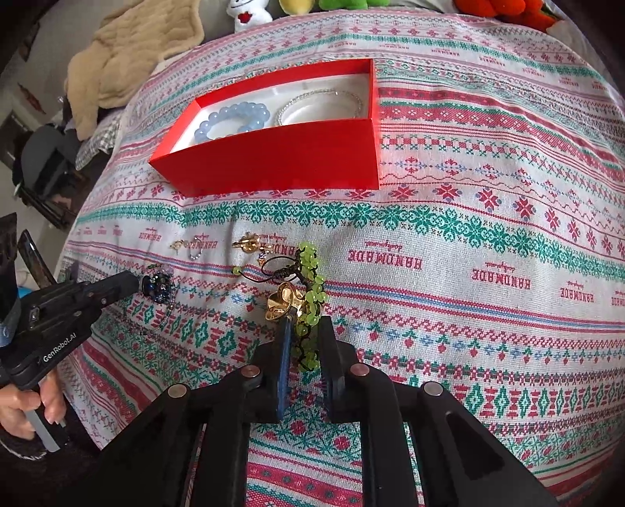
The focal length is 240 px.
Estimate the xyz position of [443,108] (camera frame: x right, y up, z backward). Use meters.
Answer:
(0.124, 0.139, -0.156)

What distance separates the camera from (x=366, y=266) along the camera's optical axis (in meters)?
0.13

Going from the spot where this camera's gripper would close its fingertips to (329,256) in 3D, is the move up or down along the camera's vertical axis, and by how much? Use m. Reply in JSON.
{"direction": "up", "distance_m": 0.040}

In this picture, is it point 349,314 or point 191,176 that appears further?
point 191,176

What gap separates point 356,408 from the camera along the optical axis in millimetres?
64

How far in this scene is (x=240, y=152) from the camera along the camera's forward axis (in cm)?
14.2

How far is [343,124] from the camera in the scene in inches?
4.20

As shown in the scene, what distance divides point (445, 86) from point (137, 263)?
0.35m

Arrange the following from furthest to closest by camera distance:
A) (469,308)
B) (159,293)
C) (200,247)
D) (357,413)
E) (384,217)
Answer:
(200,247) > (159,293) > (384,217) > (469,308) > (357,413)

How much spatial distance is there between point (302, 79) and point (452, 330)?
21.5cm

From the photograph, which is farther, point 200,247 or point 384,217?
point 200,247

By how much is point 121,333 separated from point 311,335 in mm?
178

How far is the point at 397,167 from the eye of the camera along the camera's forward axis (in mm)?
153

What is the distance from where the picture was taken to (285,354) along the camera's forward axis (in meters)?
0.09

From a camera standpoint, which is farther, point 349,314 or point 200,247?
point 200,247

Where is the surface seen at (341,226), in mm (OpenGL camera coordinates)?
(21, 22, -140)

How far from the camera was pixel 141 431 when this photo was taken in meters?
0.04

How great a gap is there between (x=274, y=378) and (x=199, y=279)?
0.12m

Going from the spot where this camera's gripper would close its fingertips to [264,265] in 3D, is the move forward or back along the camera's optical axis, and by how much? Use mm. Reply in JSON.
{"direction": "forward", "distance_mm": 26}

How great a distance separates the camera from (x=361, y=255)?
0.13 m

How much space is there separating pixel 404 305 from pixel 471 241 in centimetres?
5.6

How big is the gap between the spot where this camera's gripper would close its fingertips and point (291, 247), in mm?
54

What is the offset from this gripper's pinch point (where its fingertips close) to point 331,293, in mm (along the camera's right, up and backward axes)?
(13, 19, -4)

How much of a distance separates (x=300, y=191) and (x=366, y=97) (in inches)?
3.34

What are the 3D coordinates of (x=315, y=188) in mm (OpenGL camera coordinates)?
(7, 53, -166)

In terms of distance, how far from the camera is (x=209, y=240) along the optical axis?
180 mm

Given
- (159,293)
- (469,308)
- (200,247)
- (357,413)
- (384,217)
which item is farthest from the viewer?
(200,247)
